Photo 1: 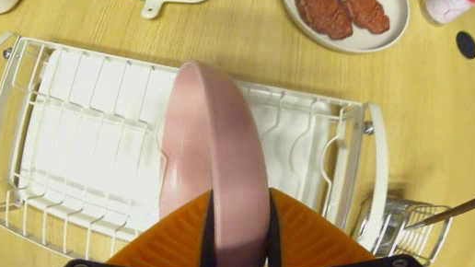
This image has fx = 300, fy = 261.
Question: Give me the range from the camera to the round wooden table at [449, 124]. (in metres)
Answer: 0.363

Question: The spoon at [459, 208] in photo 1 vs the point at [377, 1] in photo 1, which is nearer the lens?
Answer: spoon at [459, 208] in photo 1

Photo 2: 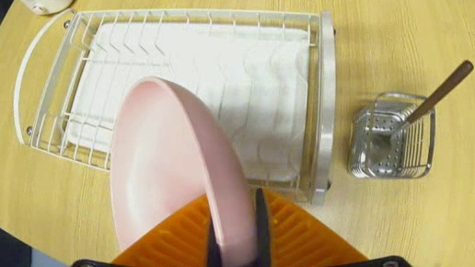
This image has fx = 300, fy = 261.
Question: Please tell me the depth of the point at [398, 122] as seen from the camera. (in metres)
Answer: 0.332

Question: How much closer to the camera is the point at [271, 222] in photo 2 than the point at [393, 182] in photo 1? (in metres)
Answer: 0.234

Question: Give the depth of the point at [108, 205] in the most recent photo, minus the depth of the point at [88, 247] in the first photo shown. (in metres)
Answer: 0.084

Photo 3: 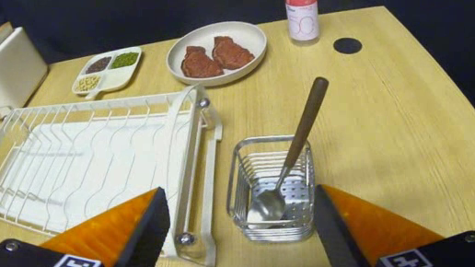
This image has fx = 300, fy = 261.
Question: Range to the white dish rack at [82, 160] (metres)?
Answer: 0.428

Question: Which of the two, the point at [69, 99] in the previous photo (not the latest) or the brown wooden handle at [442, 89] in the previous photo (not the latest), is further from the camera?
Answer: point at [69, 99] in the previous photo (not the latest)

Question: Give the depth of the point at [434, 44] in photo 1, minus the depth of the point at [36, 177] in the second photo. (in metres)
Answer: -0.058

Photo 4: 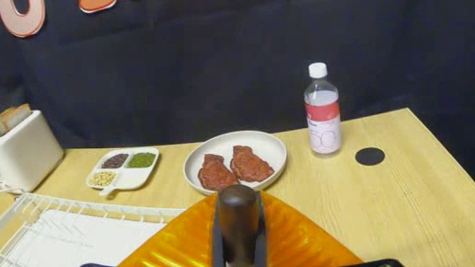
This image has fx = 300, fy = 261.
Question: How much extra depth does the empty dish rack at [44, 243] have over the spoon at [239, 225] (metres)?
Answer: 0.324

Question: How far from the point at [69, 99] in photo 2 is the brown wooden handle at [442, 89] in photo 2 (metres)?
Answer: 0.515

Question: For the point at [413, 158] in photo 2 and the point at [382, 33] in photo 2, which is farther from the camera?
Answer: point at [382, 33] in photo 2

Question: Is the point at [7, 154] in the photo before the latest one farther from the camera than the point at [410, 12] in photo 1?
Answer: Yes

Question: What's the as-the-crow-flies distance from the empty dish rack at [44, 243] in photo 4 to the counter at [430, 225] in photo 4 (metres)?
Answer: 0.607

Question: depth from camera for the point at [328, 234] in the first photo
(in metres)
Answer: 0.109

